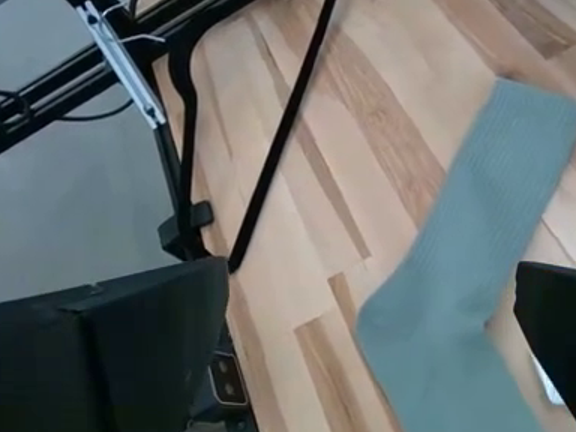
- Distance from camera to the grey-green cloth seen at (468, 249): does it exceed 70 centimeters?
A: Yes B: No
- B: No
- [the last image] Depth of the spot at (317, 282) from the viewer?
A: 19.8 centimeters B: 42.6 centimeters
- B: 42.6 centimeters
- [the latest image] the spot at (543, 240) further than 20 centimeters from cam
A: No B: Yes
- B: Yes
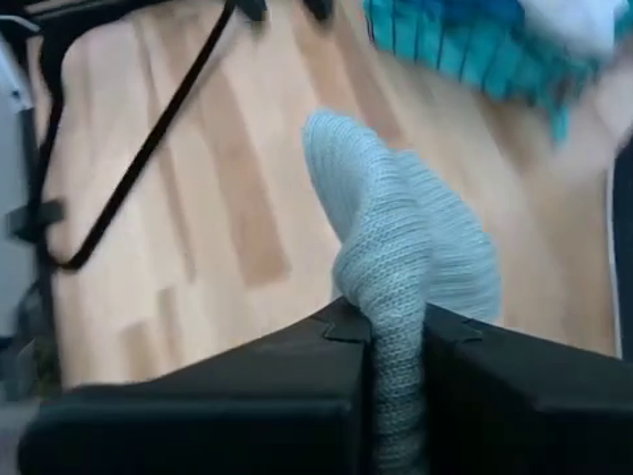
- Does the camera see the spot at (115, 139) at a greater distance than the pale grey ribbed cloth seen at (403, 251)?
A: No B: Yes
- B: Yes
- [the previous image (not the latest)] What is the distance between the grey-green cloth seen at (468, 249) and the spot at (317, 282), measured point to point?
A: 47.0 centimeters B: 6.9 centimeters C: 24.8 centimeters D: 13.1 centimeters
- D: 13.1 centimeters
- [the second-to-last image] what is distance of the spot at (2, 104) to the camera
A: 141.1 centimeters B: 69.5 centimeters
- B: 69.5 centimeters
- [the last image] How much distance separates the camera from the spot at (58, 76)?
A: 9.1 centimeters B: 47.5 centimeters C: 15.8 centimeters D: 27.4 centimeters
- B: 47.5 centimeters
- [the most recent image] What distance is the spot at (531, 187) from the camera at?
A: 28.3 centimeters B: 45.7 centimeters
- B: 45.7 centimeters
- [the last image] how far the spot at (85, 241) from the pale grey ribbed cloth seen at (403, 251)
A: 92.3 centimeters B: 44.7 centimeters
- B: 44.7 centimeters
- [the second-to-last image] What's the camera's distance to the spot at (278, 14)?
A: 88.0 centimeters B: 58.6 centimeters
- B: 58.6 centimeters
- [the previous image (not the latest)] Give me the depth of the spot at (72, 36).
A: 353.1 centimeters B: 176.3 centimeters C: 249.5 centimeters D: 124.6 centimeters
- C: 249.5 centimeters
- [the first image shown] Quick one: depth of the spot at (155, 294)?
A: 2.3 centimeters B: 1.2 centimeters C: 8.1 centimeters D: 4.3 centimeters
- C: 8.1 centimeters
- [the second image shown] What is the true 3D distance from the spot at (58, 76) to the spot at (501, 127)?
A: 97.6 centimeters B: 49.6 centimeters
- B: 49.6 centimeters
